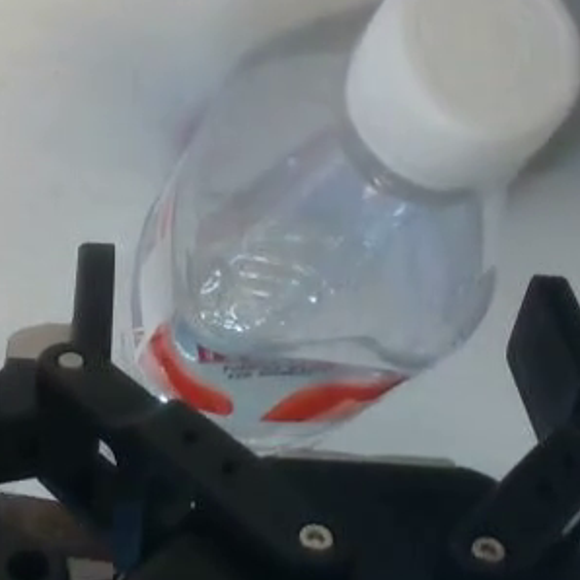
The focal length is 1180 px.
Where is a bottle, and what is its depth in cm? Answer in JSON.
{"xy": [312, 271], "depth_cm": 21.3}
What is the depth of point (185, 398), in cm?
26.7
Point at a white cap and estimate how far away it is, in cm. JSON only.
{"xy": [468, 59], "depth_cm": 17.1}
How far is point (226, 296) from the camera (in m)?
0.221
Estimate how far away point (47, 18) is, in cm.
22.6
